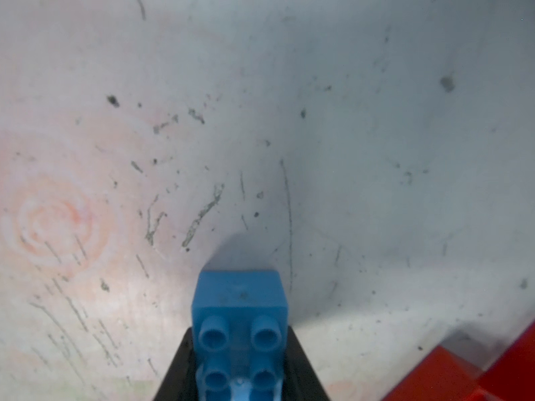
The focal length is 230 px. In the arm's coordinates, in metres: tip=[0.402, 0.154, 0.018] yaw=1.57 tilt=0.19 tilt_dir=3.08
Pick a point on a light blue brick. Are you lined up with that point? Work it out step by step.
Light blue brick: pixel (240, 309)
Where the gripper would land: (235, 335)
Gap right in the image ~ 0.002 m
Gap up in the image ~ 0.025 m
Image right, in the arm's axes = (cos(yaw), sin(yaw)) = (cos(1.57), sin(1.57)) = (0.001, 1.000)
Image up, in the arm's axes = (-sin(yaw), cos(yaw)) = (-1.000, 0.001)
Move = gap right * image right + gap up * image up = 0.002 * (0.001, 1.000) + 0.025 * (-1.000, 0.001) = (-0.025, 0.002) m
Goal = tip + move = (0.402, 0.154) + (-0.025, 0.002) = (0.377, 0.156) m
Length of the move = sqrt((-0.025)**2 + 0.002**2) = 0.025 m
Lined up (within 0.02 m)? 0.025 >= 0.02, so no
